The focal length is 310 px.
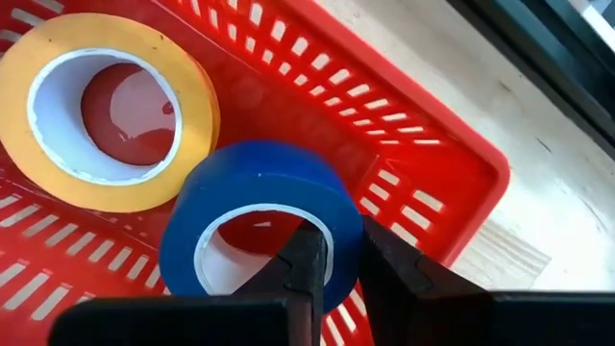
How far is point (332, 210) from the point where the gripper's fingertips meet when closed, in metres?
0.023

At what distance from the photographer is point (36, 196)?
4.46 inches

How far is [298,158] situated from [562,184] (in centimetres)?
15.3

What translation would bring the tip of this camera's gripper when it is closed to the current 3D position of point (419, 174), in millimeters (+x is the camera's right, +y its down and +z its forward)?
(29, -18, 4)

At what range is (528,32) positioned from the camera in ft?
0.412

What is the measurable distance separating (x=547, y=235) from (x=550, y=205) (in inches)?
0.70

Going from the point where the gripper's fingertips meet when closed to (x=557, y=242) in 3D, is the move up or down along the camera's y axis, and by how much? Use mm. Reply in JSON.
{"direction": "down", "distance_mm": 20}

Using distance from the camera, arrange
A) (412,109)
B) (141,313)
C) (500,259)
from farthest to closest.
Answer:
1. (500,259)
2. (412,109)
3. (141,313)

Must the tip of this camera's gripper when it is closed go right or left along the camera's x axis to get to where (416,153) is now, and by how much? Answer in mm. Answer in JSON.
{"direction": "right", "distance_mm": 27}

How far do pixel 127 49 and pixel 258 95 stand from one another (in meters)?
0.047

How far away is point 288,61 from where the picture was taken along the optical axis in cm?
10.2

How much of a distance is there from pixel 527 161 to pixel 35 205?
0.216 metres

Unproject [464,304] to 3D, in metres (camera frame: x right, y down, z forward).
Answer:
(0.021, 0.018, 0.042)

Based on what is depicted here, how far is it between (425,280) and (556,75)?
130 mm

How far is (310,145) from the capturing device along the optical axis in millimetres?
132

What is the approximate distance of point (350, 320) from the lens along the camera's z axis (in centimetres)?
11.0

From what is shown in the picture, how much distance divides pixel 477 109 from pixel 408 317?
119 mm

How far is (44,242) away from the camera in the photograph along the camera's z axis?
0.103m

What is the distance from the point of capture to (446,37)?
13.5 centimetres

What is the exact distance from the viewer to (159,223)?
127 millimetres

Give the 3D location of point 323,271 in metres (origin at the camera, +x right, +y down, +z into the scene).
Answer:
(0.003, 0.027, 0.085)

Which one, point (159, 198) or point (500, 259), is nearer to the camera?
point (159, 198)

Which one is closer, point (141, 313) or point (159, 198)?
point (141, 313)

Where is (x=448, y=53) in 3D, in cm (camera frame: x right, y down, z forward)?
(6.1, -5.3, 13.7)

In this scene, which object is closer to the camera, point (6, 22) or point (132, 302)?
point (132, 302)

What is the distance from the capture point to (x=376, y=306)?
0.080 metres

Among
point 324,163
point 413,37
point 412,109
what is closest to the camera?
point 412,109
